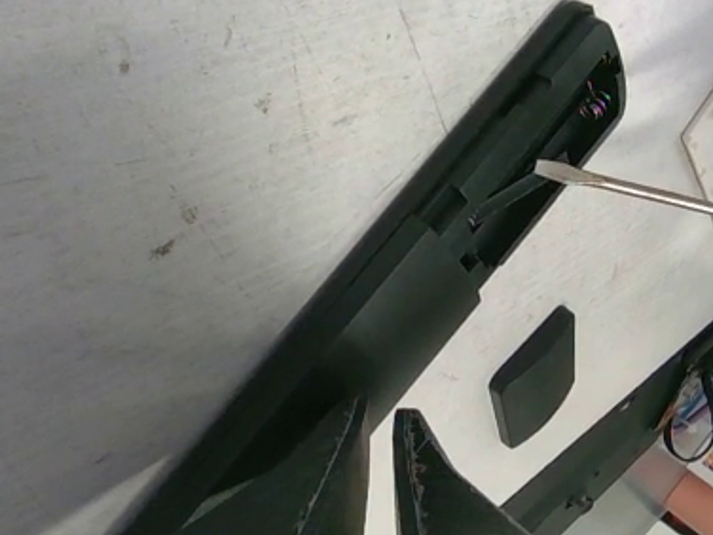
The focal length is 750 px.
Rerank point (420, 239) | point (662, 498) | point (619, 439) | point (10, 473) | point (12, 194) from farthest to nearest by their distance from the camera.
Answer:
1. point (662, 498)
2. point (619, 439)
3. point (420, 239)
4. point (10, 473)
5. point (12, 194)

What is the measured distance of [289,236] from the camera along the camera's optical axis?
130 millimetres

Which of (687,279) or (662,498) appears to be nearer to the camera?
(687,279)

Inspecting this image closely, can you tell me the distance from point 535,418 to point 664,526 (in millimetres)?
971

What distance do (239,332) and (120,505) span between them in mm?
39

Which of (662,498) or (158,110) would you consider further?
(662,498)

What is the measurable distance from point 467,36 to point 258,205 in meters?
0.049

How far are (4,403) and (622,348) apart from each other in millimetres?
280

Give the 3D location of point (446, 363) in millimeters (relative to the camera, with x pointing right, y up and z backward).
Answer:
(25, -26, -204)

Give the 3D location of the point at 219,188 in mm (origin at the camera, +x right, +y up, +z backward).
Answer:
(-20, 11, -114)

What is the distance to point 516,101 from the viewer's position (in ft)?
0.478

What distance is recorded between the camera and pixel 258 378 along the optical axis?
0.468ft

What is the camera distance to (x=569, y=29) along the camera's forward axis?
148 millimetres

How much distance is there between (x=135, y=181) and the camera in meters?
0.103

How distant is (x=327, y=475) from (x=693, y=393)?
0.444 metres

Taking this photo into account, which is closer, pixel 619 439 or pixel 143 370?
pixel 143 370

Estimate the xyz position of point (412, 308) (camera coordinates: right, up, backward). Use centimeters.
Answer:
(1.1, -0.8, -14.7)

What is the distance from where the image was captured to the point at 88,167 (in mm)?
97

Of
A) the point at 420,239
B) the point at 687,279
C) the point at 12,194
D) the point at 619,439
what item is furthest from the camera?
the point at 619,439

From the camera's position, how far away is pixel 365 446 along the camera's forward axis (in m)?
0.149

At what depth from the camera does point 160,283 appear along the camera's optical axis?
115mm

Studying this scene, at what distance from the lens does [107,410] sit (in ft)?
0.399

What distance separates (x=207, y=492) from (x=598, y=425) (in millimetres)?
293
